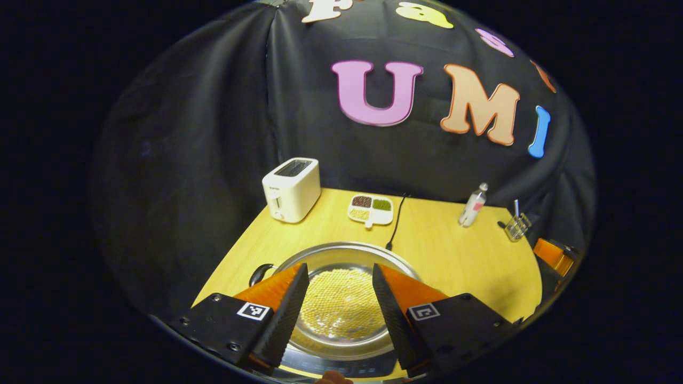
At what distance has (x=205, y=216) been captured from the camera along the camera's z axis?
1.198 feet

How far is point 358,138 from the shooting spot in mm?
584

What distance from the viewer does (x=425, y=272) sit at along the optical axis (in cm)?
38.4

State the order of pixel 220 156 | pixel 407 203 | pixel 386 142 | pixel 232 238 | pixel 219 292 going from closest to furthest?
pixel 219 292 → pixel 220 156 → pixel 232 238 → pixel 386 142 → pixel 407 203

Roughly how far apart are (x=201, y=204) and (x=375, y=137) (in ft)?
1.984

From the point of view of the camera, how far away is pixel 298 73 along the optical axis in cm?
46.5

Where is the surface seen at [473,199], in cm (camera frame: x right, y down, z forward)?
(45.0, 1.7, 45.5)

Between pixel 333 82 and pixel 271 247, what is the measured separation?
2.115ft

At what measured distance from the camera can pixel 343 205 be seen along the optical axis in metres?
0.658

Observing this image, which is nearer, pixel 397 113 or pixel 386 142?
pixel 397 113

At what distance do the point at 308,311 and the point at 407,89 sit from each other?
0.725 m

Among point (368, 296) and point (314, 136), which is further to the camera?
point (314, 136)

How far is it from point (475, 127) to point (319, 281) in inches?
28.02

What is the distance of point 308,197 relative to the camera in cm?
57.2

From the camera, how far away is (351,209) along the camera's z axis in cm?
61.1

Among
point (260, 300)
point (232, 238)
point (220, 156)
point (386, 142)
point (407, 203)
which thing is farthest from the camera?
point (407, 203)

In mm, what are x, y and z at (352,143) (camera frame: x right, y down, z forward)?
(41, -216, 600)

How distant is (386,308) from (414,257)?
41.0 cm

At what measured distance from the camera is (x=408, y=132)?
1.701 ft

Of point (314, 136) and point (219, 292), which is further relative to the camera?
point (314, 136)

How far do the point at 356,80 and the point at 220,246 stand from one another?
753mm

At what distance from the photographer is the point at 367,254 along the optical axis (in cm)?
31.0

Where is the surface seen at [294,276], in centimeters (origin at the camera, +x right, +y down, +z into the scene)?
(-3.6, 7.2, 11.7)
